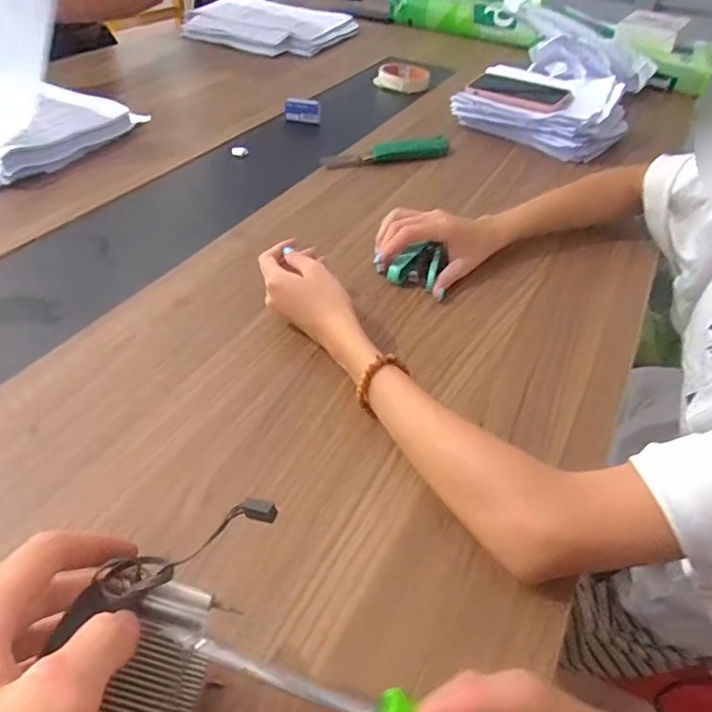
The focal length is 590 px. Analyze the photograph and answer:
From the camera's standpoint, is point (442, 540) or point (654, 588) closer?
point (442, 540)

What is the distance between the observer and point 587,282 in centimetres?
63.5

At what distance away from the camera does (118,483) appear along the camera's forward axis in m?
0.397

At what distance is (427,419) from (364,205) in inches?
15.69

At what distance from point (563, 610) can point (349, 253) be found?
0.417m

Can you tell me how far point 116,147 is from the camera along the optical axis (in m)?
0.823

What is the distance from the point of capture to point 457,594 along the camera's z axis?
353 millimetres

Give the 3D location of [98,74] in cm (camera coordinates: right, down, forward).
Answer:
(-55.0, -60.2, 126.2)

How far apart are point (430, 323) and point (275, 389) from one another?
0.170 m

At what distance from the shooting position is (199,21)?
1.299 metres

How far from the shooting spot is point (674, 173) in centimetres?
64.6

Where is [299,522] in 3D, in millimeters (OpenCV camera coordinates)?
(-37, 109, 386)

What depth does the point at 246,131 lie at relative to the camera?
2.888 ft

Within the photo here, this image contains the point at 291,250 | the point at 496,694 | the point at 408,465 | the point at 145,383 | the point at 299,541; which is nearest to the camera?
the point at 496,694

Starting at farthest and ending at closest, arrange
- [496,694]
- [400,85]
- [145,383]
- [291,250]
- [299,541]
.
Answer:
[400,85] > [291,250] > [145,383] > [299,541] > [496,694]

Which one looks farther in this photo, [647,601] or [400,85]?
[400,85]

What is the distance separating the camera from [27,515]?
37.3cm

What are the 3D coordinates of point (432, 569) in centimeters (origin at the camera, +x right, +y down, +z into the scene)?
(4.7, 13.2, 36.4)

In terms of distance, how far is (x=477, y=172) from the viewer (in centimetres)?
88.5

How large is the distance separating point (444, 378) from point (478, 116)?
1.987 ft

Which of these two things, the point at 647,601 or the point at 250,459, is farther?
the point at 647,601

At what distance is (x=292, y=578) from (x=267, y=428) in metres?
0.118

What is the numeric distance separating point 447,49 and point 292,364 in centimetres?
125.2
